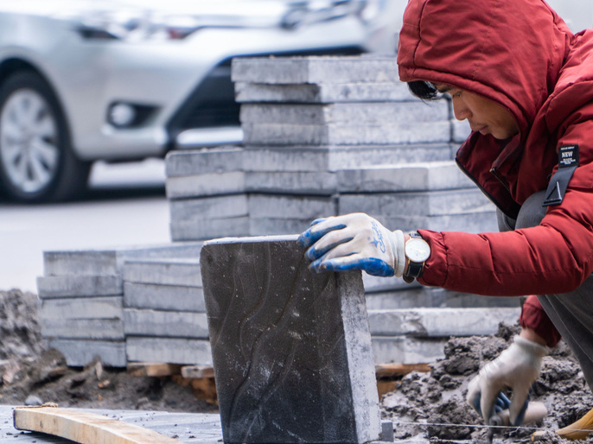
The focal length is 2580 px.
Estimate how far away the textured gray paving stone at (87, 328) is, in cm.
907.8
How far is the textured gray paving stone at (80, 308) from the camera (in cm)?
904.7
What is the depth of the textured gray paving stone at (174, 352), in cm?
857.8
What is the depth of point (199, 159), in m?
9.609
